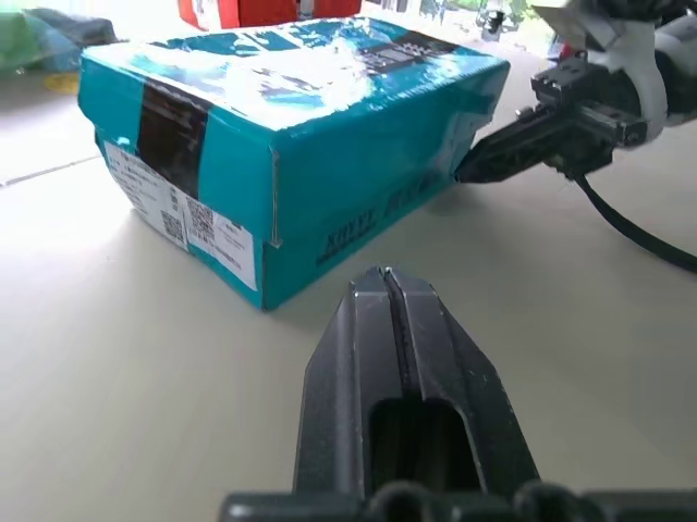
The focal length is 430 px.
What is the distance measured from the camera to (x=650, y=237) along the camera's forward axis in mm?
296

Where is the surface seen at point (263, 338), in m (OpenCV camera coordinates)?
(-0.038, 0.034, 0.197)

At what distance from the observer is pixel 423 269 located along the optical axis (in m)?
0.25

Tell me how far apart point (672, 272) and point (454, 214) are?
14.9 centimetres

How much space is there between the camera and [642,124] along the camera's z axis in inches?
8.77

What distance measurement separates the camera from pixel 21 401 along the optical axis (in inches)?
6.36

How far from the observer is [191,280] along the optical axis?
0.22 metres

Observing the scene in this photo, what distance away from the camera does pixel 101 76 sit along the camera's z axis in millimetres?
192

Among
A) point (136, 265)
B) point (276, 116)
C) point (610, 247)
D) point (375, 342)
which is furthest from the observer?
point (610, 247)

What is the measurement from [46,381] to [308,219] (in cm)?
12.4

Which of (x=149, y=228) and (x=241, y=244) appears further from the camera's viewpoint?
(x=149, y=228)

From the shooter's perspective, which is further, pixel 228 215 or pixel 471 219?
pixel 471 219

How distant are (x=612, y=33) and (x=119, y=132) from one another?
0.859 ft

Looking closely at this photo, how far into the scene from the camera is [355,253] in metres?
0.25

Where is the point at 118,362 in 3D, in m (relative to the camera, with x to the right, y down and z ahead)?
(-0.096, 0.041, 0.179)

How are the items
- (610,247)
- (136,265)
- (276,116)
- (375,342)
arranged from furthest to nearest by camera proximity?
(610,247) > (136,265) > (276,116) > (375,342)

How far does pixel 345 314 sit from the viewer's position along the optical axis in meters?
0.07

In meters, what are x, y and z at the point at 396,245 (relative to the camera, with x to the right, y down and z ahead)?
(0.031, -0.012, 0.263)

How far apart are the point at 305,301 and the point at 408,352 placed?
0.510 ft

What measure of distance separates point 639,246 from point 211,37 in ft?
1.02

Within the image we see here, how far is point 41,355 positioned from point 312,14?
520mm

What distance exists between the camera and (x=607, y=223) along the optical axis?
31.3 centimetres
